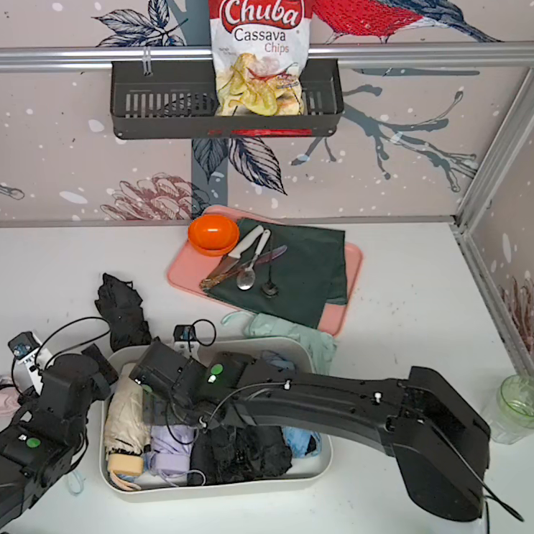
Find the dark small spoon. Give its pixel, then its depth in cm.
(271, 290), 108.0 cm
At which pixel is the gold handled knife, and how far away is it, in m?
(228, 262), 1.156 m
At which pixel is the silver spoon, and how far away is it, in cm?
(246, 278), 112.1 cm
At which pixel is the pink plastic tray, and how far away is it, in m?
(236, 217), 1.229 m
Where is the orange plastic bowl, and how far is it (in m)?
(210, 234), 1.166 m
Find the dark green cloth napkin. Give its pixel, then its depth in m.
(292, 272), 1.119 m
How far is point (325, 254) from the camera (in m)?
1.160
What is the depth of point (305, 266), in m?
1.136
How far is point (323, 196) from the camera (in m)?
1.240
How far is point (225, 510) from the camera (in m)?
0.827
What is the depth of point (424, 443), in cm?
46.8
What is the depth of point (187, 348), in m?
0.788
